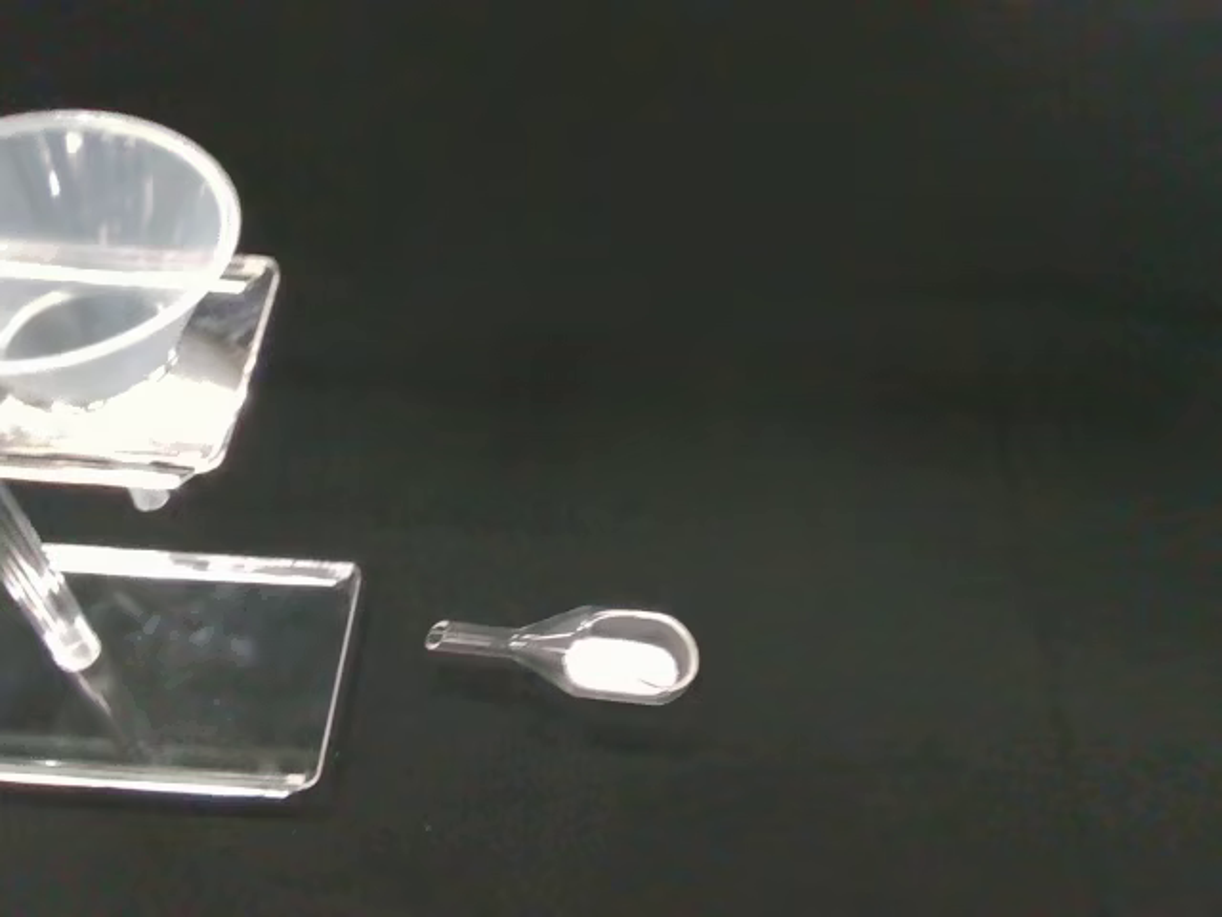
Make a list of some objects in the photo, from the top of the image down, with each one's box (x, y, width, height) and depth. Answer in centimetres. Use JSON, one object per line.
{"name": "clear plastic cup", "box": [0, 111, 241, 294], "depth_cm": 32.5}
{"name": "clear acrylic stand", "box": [0, 256, 361, 543], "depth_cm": 45.2}
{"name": "clear glass tube", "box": [0, 485, 101, 187], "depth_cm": 40.8}
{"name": "clear glass scoop", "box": [426, 606, 273, 99], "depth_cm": 46.2}

